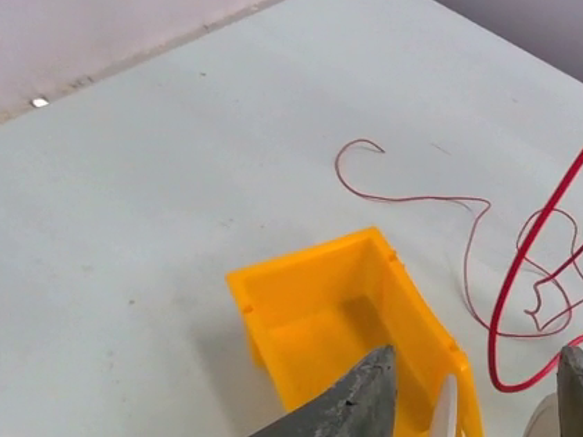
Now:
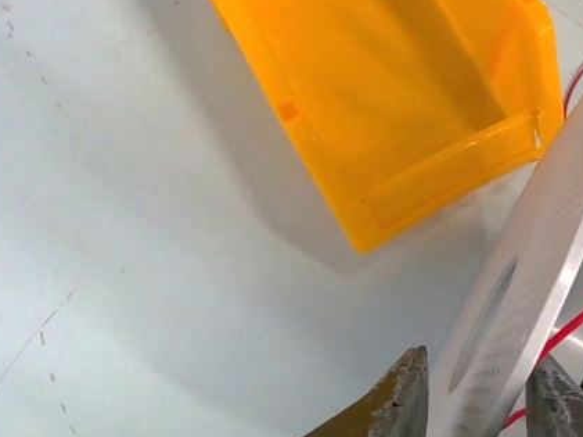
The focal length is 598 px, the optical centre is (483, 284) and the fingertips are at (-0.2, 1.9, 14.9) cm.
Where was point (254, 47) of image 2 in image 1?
[282, 377]
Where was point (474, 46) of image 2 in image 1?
[423, 378]
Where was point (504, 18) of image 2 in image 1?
[440, 360]
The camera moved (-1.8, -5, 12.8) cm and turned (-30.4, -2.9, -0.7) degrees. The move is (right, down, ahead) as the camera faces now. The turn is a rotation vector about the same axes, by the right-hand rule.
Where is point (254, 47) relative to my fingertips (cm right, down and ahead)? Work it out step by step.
Match in image 1: (282, 377)
Lens distortion: small
Without the rotation = (282, 377) rotated by (30.4, 2.9, 0.7) degrees = (305, 46)
Shift in x = 305 - 254 = 51 px
Pixels from centre = 305 - 483 = -178 px
Depth = (focal length × move right - pixels from centre × move ahead) / shift = (598 × (-1.8) - (-178) × 12.8) / 51 = (-1076.4 - (-2278.4)) / 51 = 1202 / 51 = 23.6 cm
Right of the camera = (x - centre x) × depth / focal length = (254 - 483) × 23.6 / 598 = -9.0 cm
Down from the camera = (y - centre y) × depth / focal length = (47 - 284) × 23.6 / 598 = -9.4 cm
From the fingertips = (right, down, depth) - fingertips = (-9.0, -9.4, 23.6) - (-0.2, 1.9, 14.9) = (-8.8, -11.3, 8.7) cm
Is that point where the fingertips would close? no
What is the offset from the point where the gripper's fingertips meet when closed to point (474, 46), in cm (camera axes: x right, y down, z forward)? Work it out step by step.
Match in image 1: (423, 378)
Lens distortion: small
Without the rotation = (423, 378) rotated by (30.4, 2.9, 0.7) degrees = (452, 48)
Shift in x = 452 - 474 = -22 px
Pixels from centre = 452 - 483 = -31 px
Depth = (focal length × move right - pixels from centre × move ahead) / shift = (598 × (-1.8) - (-31) × 12.8) / (-22) = (-1076.4 - (-396.8)) / (-22) = -679.6 / (-22) = 30.9 cm
Right of the camera = (x - centre x) × depth / focal length = (474 - 483) × 30.9 / 598 = -0.5 cm
Down from the camera = (y - centre y) × depth / focal length = (46 - 284) × 30.9 / 598 = -12.3 cm
From the fingertips = (right, down, depth) - fingertips = (-0.5, -12.3, 30.9) - (-0.2, 1.9, 14.9) = (-0.3, -14.2, 16.0) cm
Is that point where the fingertips would close? no
